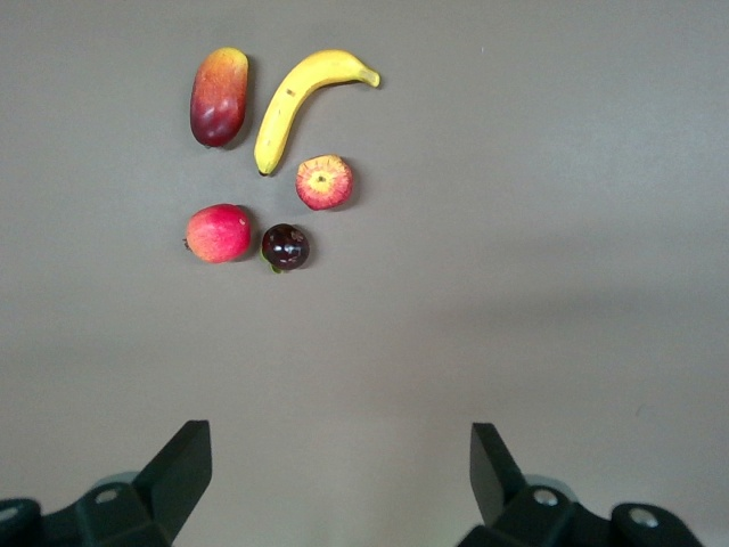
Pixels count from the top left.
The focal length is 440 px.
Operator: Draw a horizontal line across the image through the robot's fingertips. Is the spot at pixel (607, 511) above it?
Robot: No
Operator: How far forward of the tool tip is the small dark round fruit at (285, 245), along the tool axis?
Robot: Approx. 397 millimeters
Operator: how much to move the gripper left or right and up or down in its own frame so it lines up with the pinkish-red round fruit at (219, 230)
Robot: 173 millimeters left and 87 millimeters up
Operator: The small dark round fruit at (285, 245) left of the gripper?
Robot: Yes
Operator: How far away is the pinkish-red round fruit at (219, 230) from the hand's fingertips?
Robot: Approx. 431 millimeters
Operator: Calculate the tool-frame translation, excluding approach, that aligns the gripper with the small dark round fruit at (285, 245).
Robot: 94 millimeters left and 69 millimeters up
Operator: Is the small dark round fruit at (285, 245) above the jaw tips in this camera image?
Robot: Yes
